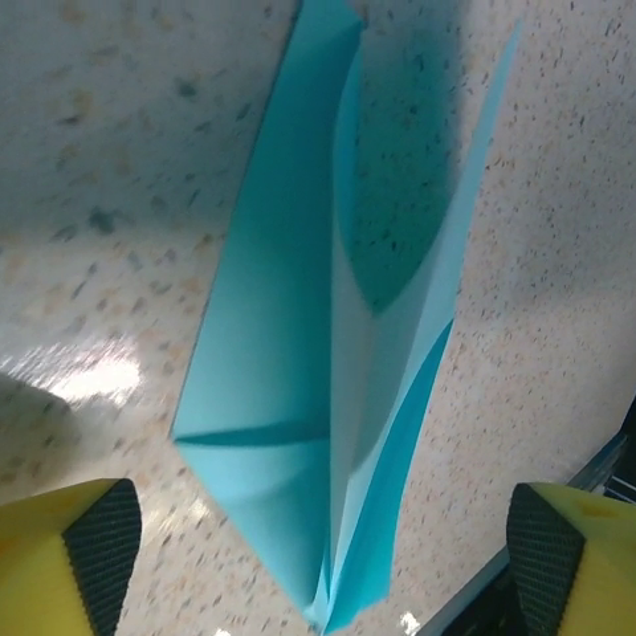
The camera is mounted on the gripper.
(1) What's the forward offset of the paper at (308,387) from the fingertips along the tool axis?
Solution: 47 mm.
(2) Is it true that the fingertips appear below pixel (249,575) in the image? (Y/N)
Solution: N.
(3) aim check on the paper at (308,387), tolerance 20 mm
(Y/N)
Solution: Y.
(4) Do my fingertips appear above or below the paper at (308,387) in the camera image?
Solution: Below.
